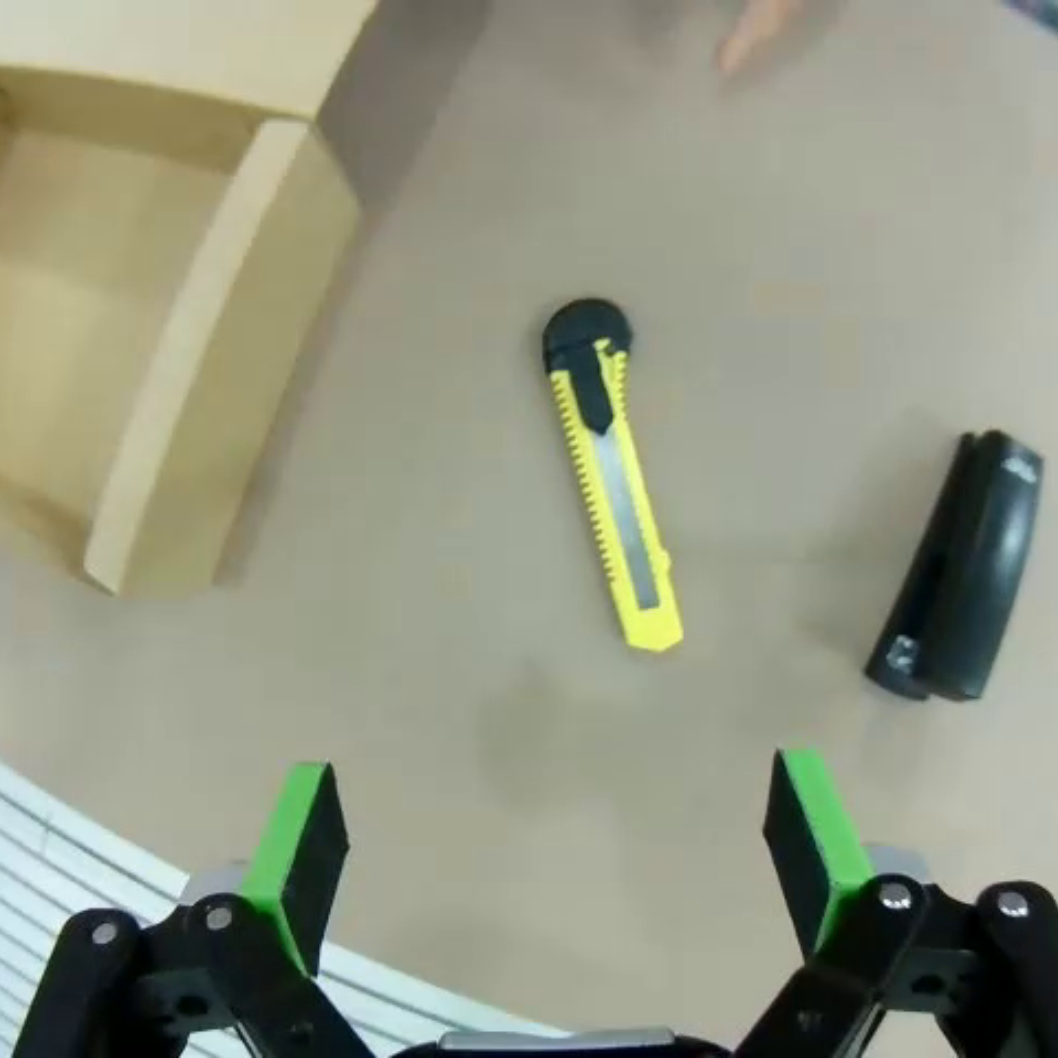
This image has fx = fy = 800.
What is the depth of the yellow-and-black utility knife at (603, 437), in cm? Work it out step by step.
Physical size ≈ 14.4 cm
Opposite edges: (580, 301), (639, 647)
Size in pixels = sqrt((639 - 580)^2 + (647 - 301)^2) = 351 px
Distance = focal length * physical size / size in pixels = 800 * 14.4 / 351 = 32.8 cm
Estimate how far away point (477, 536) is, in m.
0.330
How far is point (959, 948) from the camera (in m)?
0.083
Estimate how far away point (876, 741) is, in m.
0.329
